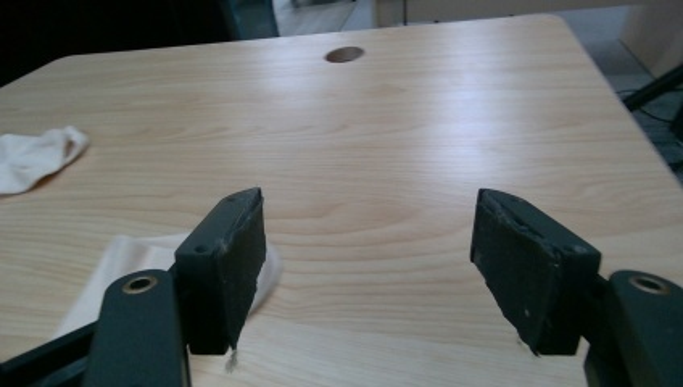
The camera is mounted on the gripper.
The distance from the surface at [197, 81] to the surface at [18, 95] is 29.5 centimetres.
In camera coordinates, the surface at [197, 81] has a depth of 44.1 centimetres.
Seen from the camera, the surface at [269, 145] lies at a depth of 30.2 centimetres.
